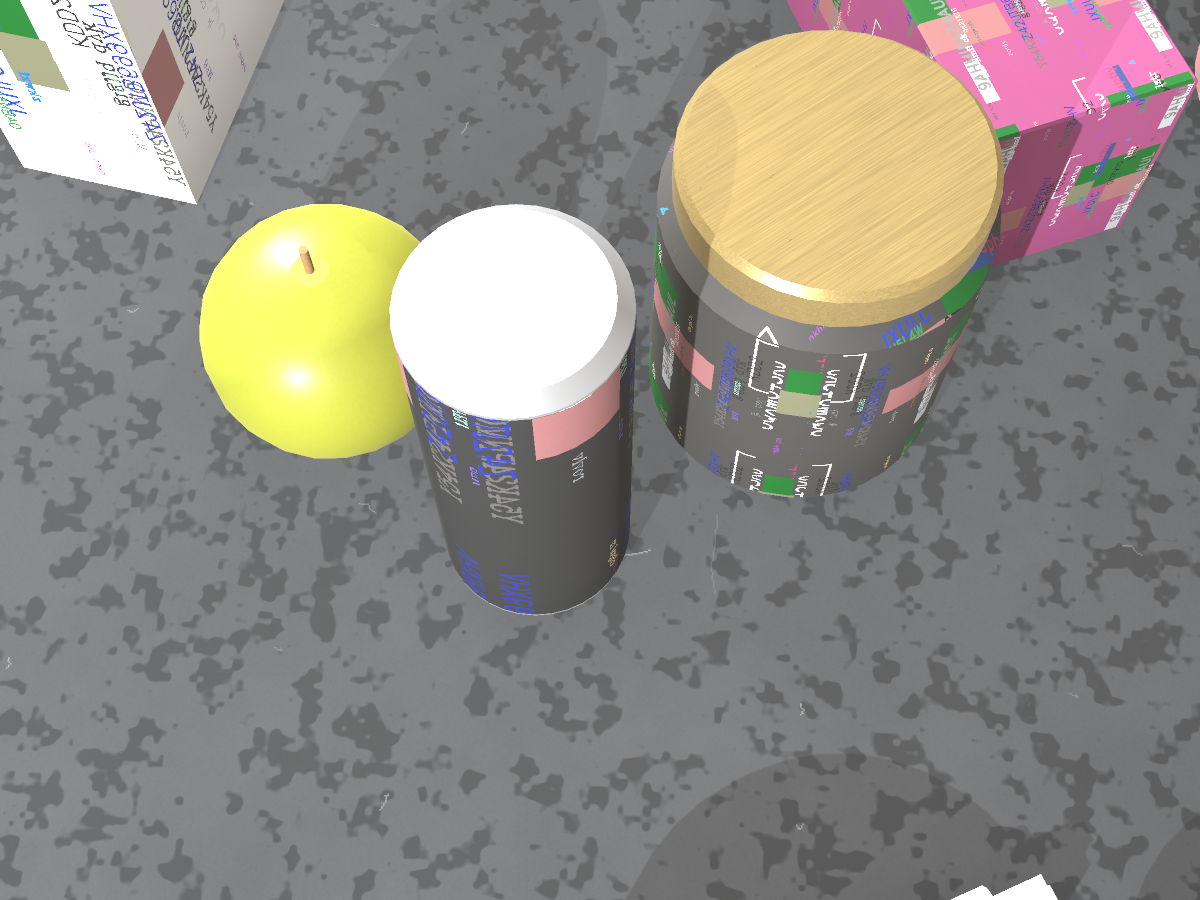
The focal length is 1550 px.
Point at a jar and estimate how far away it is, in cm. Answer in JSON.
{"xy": [818, 258], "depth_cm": 35.8}
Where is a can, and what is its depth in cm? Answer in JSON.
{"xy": [522, 400], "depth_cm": 32.0}
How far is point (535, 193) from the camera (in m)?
0.500
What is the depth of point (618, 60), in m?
0.523
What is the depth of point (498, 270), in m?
0.332
